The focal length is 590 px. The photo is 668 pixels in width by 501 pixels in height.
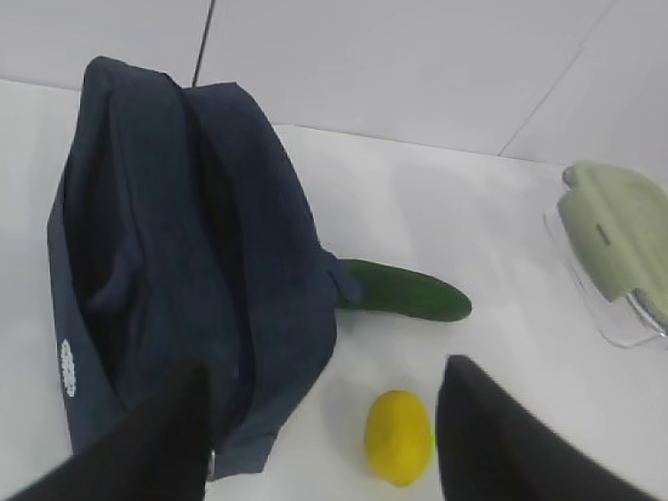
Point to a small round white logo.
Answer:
(68, 368)

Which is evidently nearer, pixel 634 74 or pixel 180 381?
pixel 180 381

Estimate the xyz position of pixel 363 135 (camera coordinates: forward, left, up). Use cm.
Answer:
(69.5, -3.4, 13.5)

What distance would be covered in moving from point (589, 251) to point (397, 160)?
0.284 m

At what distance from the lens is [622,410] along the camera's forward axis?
570 mm

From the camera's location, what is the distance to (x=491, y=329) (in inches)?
22.63

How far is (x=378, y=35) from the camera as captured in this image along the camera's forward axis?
0.589m

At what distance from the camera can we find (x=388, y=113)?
2.222 feet

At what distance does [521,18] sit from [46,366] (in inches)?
21.21

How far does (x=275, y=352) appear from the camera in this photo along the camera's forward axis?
0.270 metres

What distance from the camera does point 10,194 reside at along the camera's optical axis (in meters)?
0.447

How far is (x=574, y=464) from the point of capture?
0.265 feet

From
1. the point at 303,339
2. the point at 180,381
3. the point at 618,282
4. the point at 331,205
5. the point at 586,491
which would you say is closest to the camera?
the point at 586,491

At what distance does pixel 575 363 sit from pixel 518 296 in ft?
0.266

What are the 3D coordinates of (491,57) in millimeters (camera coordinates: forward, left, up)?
(646, -169, 207)

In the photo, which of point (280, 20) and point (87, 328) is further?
point (280, 20)

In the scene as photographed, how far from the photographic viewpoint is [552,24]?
629 millimetres

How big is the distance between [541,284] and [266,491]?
14.88 inches
